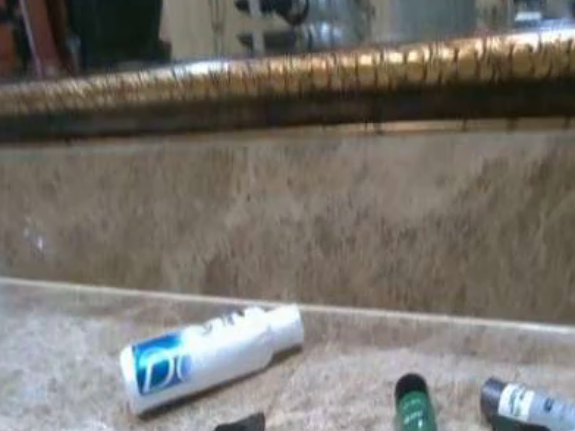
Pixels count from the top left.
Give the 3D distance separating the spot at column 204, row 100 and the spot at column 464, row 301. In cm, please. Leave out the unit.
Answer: 26.8
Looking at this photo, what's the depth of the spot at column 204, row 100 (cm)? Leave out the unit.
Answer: 45.8
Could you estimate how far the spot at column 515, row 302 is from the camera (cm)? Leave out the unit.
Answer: 36.3
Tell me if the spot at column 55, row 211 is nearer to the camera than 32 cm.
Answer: No
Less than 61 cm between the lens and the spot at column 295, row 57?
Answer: Yes
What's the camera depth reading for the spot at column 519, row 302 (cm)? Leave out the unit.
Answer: 36.1
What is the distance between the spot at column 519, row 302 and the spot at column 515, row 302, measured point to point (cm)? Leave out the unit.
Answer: 0.3
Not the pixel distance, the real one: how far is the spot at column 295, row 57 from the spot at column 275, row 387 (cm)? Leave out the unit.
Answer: 20.2
